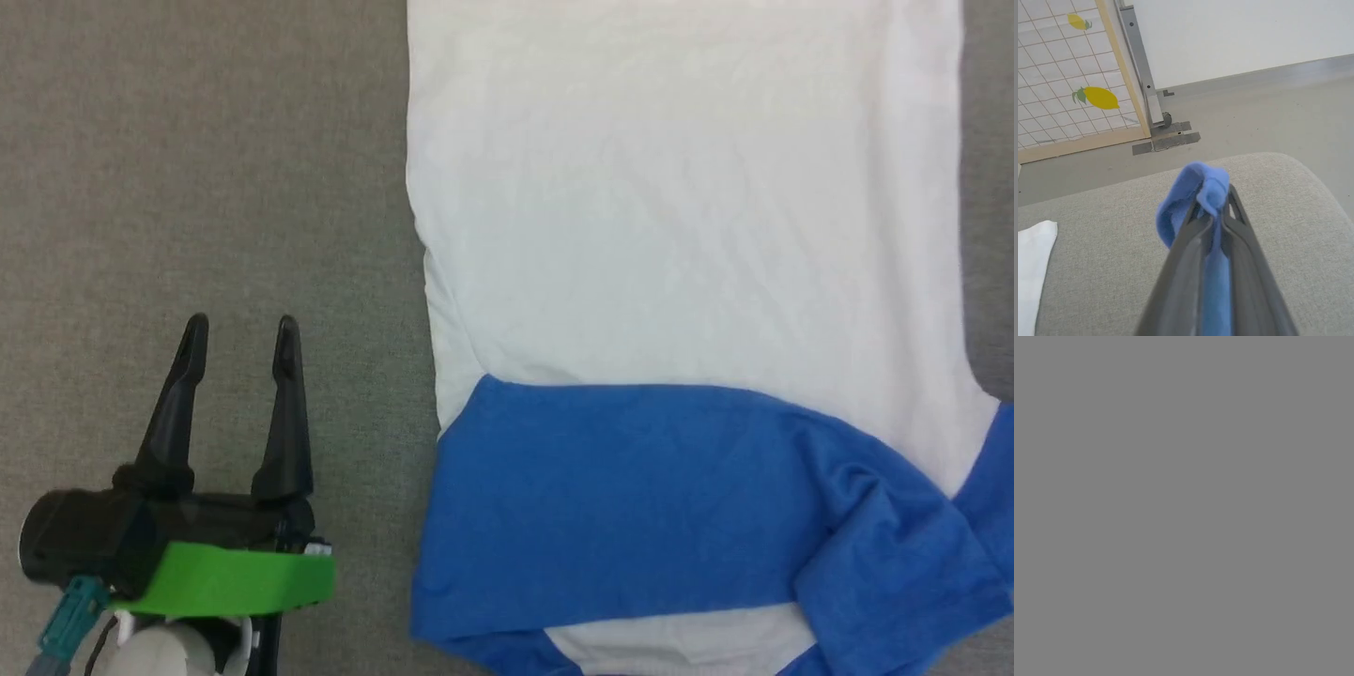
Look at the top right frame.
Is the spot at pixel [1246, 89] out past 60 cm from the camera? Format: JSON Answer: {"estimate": true}
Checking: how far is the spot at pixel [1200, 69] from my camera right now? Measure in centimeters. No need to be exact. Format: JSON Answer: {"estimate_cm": 90}
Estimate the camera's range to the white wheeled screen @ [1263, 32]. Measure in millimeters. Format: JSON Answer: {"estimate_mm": 814}
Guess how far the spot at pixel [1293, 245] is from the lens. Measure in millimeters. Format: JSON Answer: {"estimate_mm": 259}
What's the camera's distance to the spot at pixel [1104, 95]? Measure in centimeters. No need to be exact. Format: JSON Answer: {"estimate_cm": 72}
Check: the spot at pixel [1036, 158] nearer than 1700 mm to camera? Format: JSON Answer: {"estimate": true}
